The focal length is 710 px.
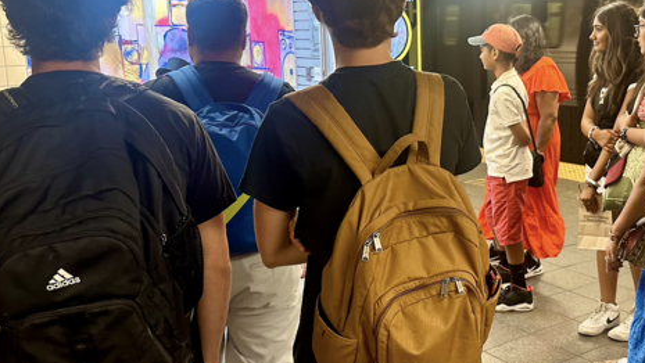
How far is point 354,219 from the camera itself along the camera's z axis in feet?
4.33

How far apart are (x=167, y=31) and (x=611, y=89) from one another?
15.8 ft

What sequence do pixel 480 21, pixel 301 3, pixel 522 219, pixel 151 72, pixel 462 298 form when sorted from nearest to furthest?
pixel 462 298
pixel 522 219
pixel 301 3
pixel 151 72
pixel 480 21

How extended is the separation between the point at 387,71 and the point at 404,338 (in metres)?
0.55

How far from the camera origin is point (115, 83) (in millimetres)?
1501

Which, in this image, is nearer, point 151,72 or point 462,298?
point 462,298

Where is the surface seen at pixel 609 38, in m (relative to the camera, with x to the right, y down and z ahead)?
(1.50, -0.75, 3.56)

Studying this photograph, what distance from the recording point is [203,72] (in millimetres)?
2326

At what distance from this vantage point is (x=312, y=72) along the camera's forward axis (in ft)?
20.4

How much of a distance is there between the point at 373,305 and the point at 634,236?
161 centimetres

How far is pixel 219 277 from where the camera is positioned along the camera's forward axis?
5.50 feet

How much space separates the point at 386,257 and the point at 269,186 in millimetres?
297

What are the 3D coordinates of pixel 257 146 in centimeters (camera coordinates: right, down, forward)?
(-13, -7, 147)

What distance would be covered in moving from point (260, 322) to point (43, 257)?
1163 millimetres

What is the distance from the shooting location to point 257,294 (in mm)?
2318

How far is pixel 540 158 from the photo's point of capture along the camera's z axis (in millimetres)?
4329

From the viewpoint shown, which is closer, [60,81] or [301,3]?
[60,81]

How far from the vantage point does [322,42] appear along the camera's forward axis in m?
6.05

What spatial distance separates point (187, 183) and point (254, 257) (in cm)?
72

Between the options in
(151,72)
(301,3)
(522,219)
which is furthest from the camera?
(151,72)

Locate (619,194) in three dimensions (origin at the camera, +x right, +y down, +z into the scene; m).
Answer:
(1.29, 0.06, 2.96)

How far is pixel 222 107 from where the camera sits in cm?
227

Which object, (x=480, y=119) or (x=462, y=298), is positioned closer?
(x=462, y=298)
